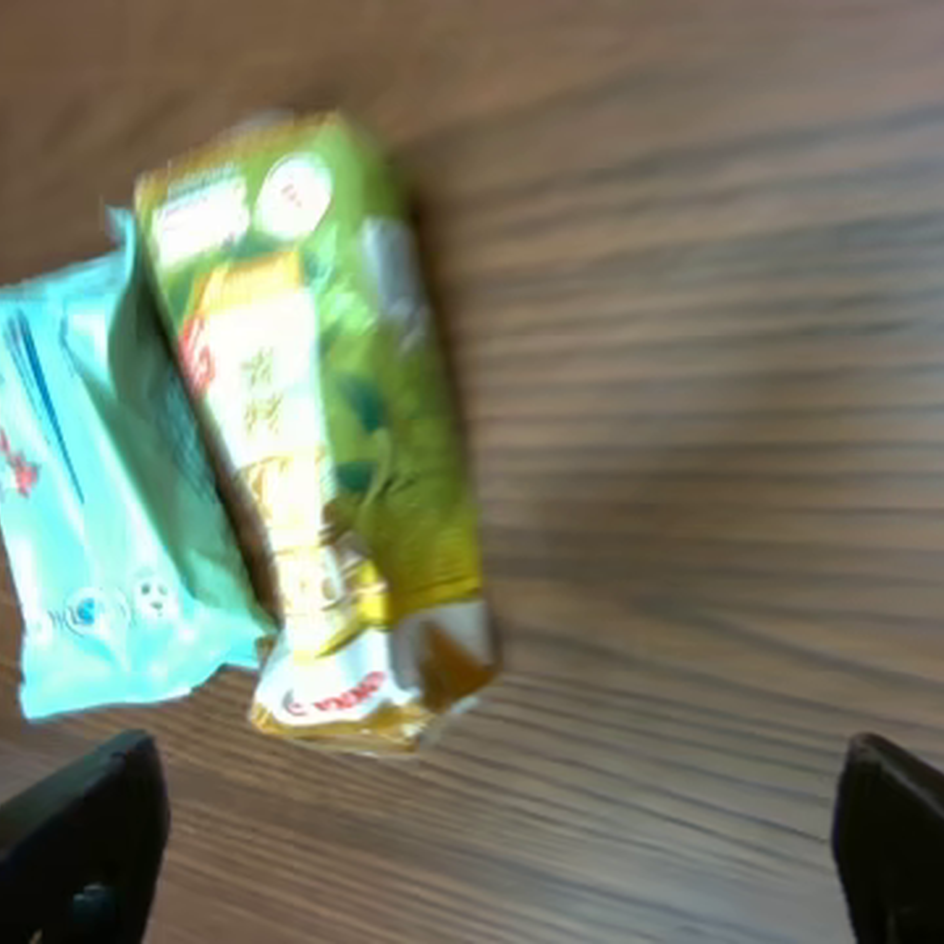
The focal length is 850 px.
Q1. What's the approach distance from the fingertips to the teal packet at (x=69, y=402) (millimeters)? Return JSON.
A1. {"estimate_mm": 124}

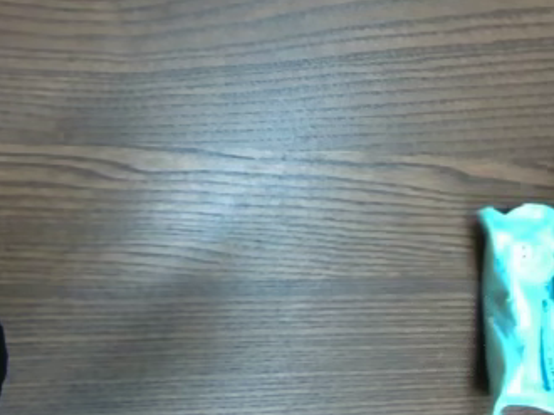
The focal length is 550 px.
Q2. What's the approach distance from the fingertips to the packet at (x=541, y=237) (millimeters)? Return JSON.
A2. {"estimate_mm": 205}

